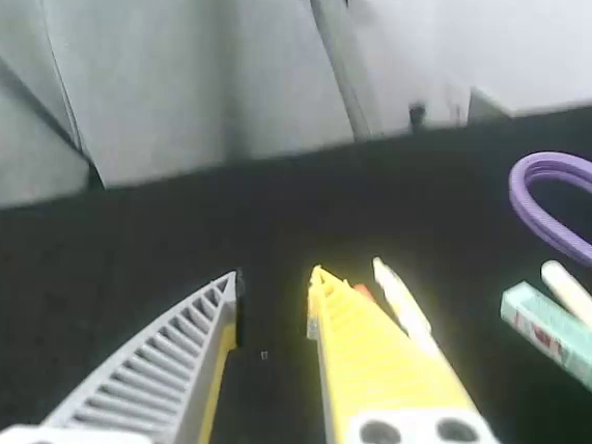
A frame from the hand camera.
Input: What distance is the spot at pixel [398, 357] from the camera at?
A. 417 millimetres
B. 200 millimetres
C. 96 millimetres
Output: C
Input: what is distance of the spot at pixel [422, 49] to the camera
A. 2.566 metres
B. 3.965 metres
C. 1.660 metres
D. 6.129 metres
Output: C
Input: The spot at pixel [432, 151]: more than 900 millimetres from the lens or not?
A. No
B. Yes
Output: A
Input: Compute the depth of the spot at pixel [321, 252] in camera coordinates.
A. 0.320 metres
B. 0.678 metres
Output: A
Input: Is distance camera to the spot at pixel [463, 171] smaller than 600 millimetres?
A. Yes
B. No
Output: A
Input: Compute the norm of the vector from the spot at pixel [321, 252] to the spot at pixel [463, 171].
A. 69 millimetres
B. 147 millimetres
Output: B
